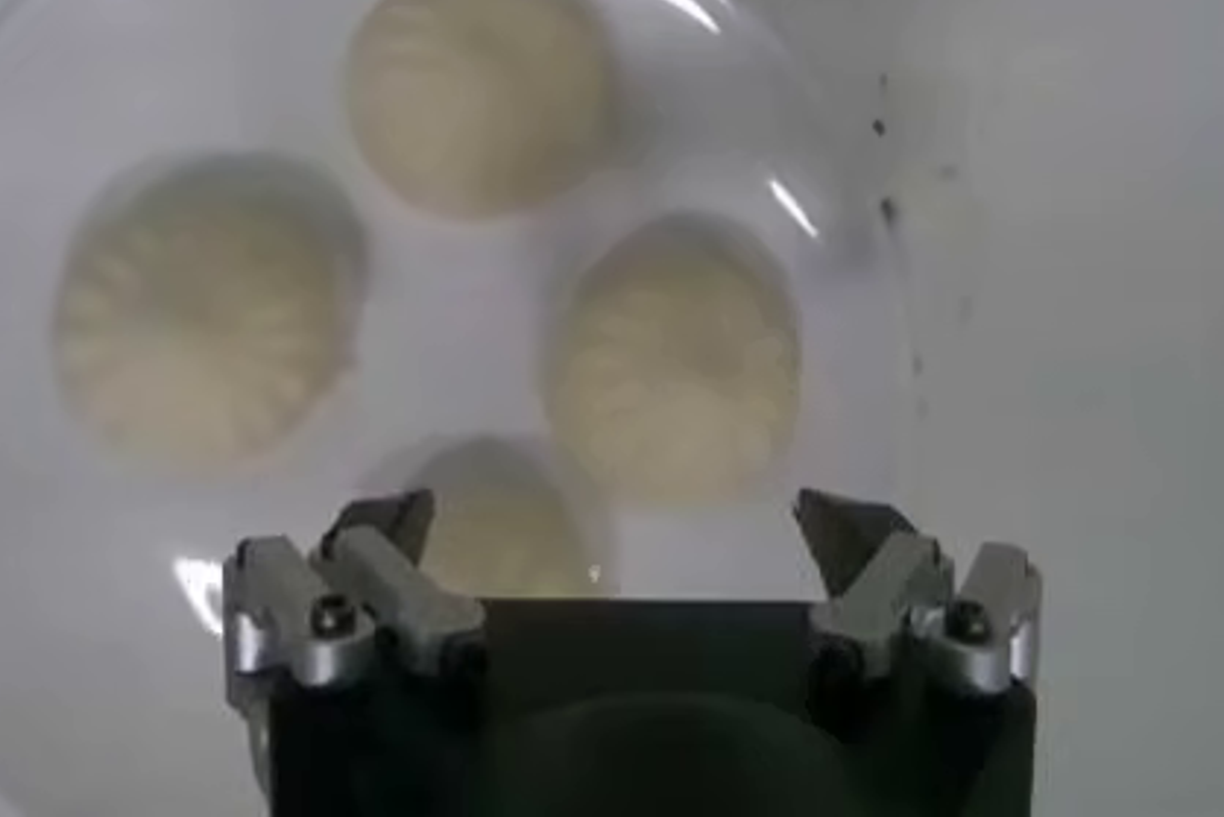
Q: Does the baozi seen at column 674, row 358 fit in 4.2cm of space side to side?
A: no
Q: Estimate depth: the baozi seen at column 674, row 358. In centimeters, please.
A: 30.1cm
